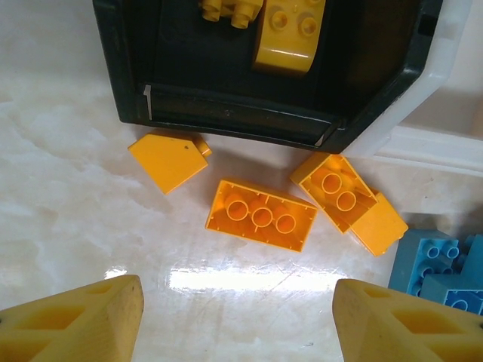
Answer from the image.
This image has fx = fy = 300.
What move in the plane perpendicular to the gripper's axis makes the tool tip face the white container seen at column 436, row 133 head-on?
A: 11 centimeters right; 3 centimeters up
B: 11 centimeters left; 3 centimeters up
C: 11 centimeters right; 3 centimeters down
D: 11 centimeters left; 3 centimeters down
A: 11 centimeters right; 3 centimeters up
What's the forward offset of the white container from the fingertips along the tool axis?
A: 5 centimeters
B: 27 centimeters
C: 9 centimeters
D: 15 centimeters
C: 9 centimeters
